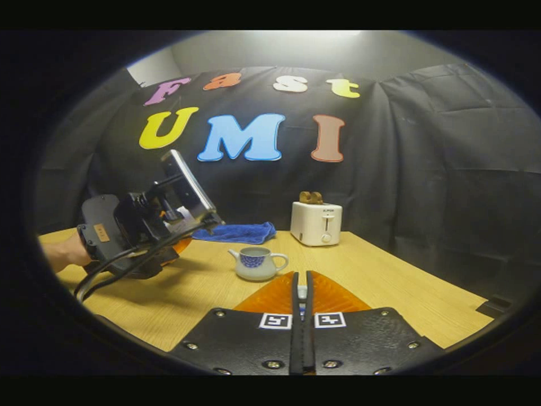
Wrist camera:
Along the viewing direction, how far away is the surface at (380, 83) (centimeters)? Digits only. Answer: 74.3
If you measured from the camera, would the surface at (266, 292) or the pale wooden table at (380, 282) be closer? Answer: surface at (266, 292)
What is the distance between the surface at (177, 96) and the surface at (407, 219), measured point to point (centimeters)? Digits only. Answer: 135.6
